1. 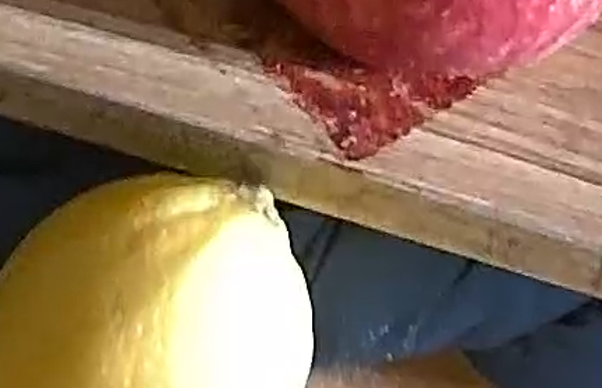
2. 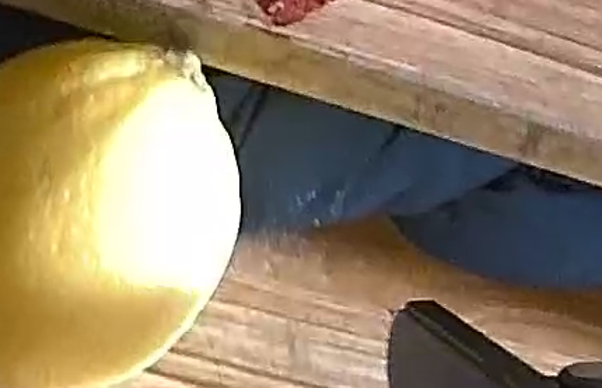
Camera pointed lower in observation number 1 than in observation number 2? no
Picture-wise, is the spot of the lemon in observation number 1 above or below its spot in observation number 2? below
